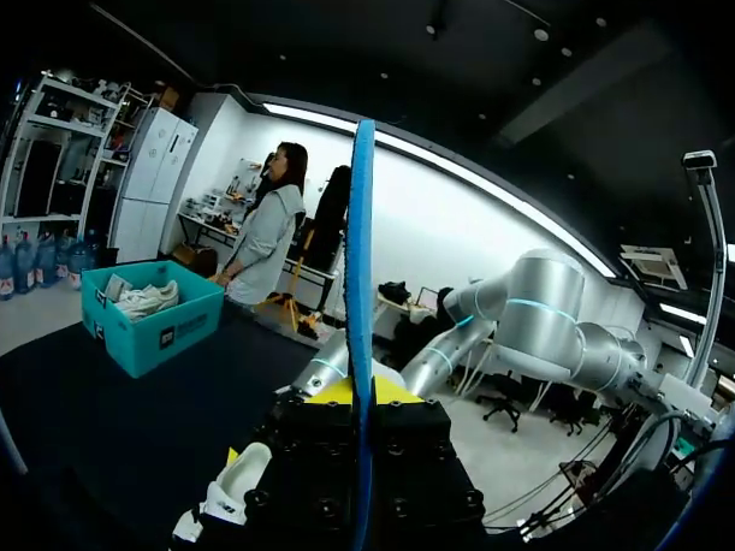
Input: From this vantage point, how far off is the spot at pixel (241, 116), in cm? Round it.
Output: 295 cm.
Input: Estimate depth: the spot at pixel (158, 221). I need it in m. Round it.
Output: 2.41 m.
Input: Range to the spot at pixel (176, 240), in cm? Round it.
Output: 277 cm.
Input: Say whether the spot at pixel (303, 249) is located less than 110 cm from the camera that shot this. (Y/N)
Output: N.
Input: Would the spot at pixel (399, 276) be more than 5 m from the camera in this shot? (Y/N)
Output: N.
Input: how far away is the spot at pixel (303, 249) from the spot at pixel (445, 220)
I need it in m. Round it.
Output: 1.87 m.
